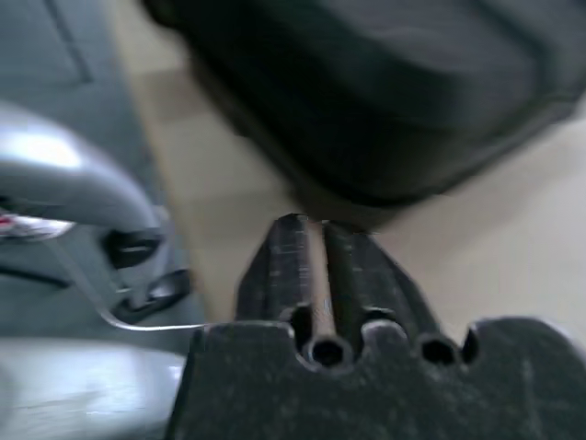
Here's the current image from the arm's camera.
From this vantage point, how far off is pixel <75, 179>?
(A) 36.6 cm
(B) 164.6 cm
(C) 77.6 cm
(A)
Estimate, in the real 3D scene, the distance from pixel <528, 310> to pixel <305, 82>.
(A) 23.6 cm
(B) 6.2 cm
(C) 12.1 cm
(C)
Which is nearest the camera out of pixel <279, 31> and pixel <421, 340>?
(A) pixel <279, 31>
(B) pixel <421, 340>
(B)
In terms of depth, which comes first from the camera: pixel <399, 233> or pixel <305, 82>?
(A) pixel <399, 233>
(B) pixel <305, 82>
(B)
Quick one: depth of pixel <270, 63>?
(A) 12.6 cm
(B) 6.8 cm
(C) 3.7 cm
(A)
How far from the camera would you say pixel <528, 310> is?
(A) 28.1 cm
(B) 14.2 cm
(B)
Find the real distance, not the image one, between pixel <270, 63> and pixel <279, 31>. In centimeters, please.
1.3 cm
